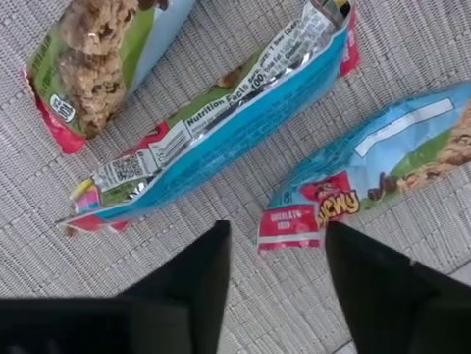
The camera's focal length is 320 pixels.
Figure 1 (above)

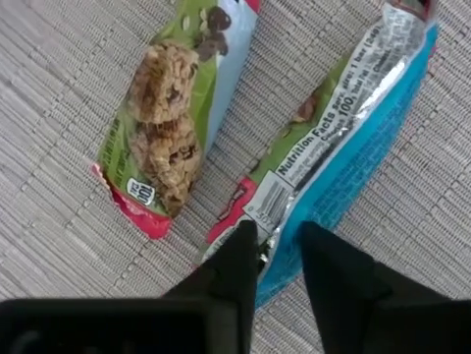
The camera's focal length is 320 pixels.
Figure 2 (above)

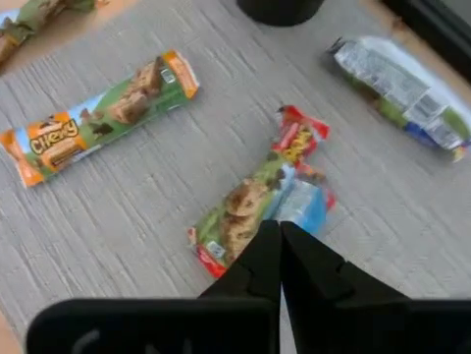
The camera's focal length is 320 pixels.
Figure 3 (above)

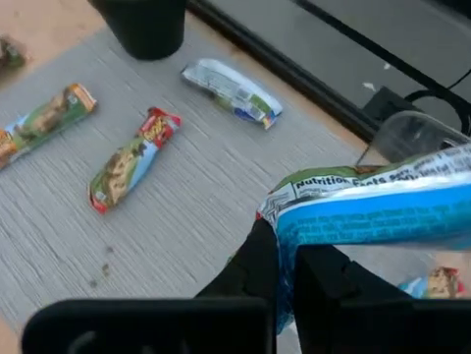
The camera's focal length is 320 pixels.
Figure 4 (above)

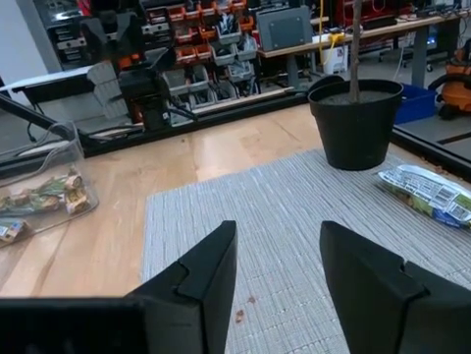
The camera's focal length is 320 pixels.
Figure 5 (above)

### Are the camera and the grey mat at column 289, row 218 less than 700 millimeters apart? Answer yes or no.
yes

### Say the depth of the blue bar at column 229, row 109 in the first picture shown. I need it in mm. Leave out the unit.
121

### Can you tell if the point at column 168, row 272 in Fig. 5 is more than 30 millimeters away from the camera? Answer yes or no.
yes

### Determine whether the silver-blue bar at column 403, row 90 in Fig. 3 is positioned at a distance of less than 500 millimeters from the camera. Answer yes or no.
yes

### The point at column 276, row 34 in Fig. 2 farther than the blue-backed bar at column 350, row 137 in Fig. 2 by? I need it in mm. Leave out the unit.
27

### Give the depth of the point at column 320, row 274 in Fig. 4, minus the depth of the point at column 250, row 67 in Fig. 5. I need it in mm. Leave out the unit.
-2105

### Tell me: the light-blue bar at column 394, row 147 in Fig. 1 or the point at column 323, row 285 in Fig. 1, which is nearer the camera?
light-blue bar at column 394, row 147 in Fig. 1

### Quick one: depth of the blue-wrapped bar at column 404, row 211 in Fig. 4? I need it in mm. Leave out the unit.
86

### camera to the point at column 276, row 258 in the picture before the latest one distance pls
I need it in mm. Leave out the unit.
78

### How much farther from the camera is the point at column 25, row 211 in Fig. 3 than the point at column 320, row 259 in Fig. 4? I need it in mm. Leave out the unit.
150

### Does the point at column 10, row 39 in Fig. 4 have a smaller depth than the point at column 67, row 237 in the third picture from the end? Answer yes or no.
no

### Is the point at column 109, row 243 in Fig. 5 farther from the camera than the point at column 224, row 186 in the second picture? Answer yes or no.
yes

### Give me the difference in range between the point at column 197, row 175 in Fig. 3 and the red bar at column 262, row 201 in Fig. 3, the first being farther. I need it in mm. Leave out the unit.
32

